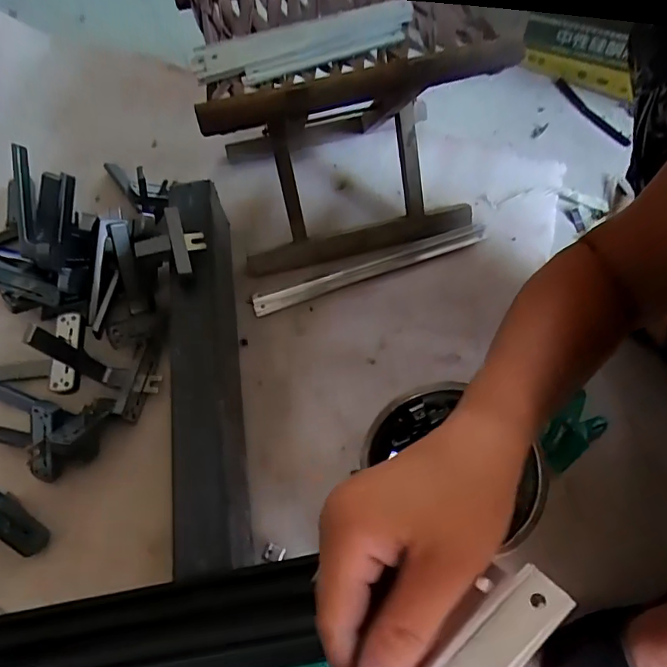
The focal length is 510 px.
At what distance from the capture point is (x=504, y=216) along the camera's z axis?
710mm

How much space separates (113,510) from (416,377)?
1.254ft

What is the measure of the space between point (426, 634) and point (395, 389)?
0.42 meters

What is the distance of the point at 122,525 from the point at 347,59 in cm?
54.5

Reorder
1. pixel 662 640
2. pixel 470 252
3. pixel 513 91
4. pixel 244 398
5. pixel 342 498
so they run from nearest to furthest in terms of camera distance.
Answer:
pixel 342 498
pixel 662 640
pixel 244 398
pixel 470 252
pixel 513 91

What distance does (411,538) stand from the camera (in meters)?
0.20

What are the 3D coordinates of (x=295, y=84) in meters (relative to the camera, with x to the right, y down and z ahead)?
(-0.036, -0.233, 0.475)

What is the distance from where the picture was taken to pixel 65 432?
55.8cm

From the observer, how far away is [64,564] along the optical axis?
1.820 feet

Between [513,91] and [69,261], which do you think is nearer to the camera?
[69,261]

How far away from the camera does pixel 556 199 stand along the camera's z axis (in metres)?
0.73

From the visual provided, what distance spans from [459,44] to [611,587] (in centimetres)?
60.7

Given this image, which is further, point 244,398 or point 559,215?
point 559,215

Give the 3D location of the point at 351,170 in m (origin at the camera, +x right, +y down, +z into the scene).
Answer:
(0.027, -0.245, 0.761)

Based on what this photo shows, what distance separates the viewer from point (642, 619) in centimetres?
47.7

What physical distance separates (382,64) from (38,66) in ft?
1.73

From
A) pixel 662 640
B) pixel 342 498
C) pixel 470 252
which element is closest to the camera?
pixel 342 498

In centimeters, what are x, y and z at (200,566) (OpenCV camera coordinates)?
(-13.7, 24.1, 52.3)

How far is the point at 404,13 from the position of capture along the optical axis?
0.51 meters

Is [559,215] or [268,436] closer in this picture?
[268,436]

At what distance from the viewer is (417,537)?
0.20m

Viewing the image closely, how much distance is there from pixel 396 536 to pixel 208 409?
37.3cm

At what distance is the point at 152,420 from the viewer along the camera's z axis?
0.61 m
